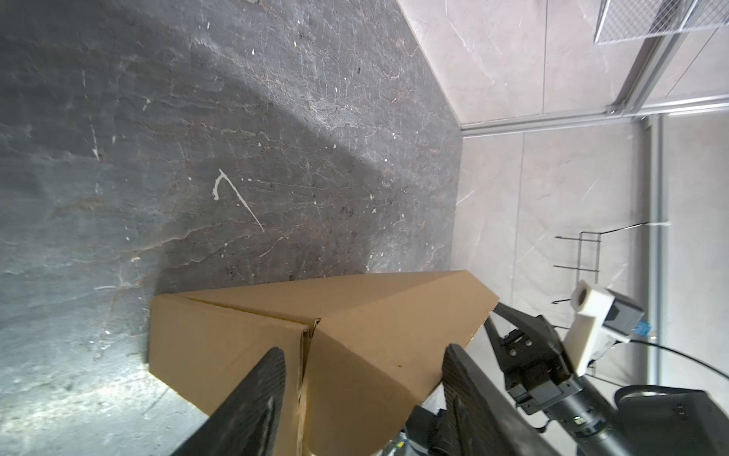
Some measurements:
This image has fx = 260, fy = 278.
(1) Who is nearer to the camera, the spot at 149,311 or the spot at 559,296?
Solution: the spot at 149,311
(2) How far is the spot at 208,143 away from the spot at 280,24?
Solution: about 14.3 centimetres
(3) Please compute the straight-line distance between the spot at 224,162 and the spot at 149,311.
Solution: about 12.2 centimetres
